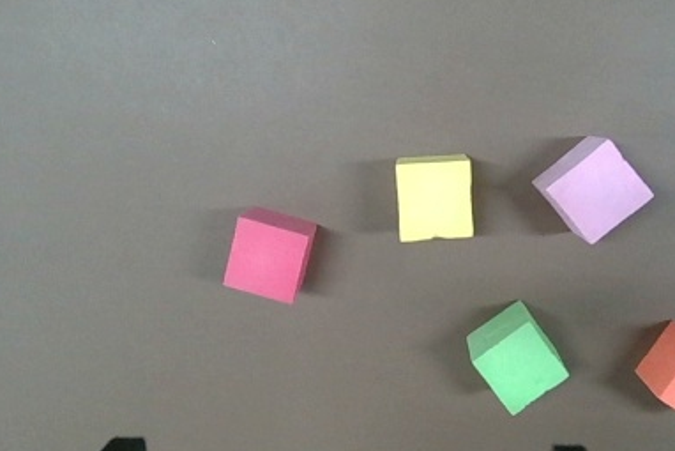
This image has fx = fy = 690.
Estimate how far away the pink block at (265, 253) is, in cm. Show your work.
Actual span ≈ 6.1 cm
Edges: (233, 245), (306, 264)
Apparent span = √((306 - 233)² + (264 - 245)²) = 75 px
Depth = focal length · actual span / apparent span = 690 · 6.1 / 75 = 56.1 cm
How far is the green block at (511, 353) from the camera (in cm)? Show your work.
Actual span ≈ 7.6 cm
Edges: (490, 322), (541, 395)
Apparent span = √((541 - 490)² + (395 - 322)²) = 89 px
Depth = focal length · actual span / apparent span = 690 · 7.6 / 89 = 58.9 cm
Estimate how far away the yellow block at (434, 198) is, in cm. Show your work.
Actual span ≈ 6.2 cm
Edges: (432, 158), (437, 235)
Apparent span = √((437 - 432)² + (235 - 158)²) = 77 px
Depth = focal length · actual span / apparent span = 690 · 6.2 / 77 = 55.6 cm
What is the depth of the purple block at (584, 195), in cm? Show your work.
Actual span ≈ 6.7 cm
Edges: (560, 216), (627, 161)
Apparent span = √((627 - 560)² + (216 - 161)²) = 87 px
Depth = focal length · actual span / apparent span = 690 · 6.7 / 87 = 53.1 cm
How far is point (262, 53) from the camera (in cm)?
58.5
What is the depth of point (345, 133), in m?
0.596
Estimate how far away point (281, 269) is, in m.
0.557
